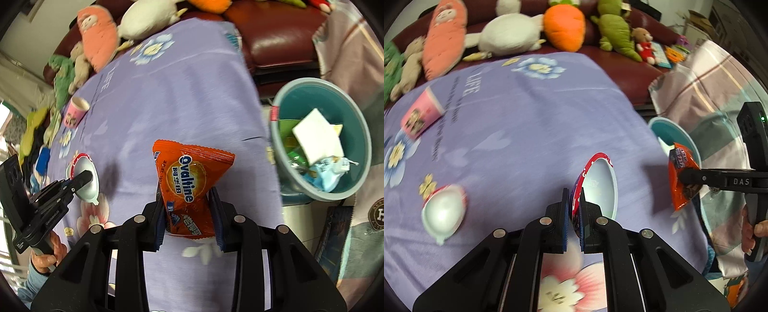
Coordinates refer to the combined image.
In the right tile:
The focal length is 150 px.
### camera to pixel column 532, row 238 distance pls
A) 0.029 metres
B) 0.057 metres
B

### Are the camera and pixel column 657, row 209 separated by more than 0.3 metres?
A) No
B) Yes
A

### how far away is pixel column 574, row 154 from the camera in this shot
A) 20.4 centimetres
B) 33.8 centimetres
A

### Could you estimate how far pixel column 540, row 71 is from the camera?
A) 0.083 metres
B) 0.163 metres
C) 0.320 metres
C

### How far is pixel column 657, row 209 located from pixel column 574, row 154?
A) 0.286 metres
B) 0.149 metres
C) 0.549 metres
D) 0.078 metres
B

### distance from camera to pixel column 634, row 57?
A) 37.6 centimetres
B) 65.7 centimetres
B

